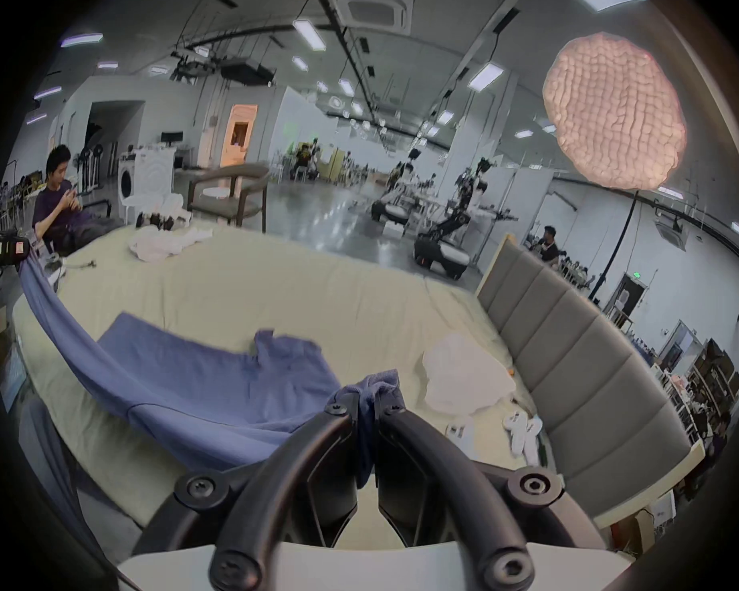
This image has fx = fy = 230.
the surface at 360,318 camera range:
71 cm
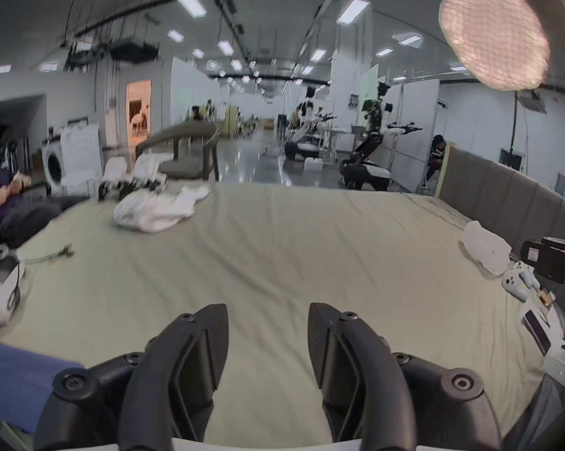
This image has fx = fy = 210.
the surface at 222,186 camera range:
94 cm
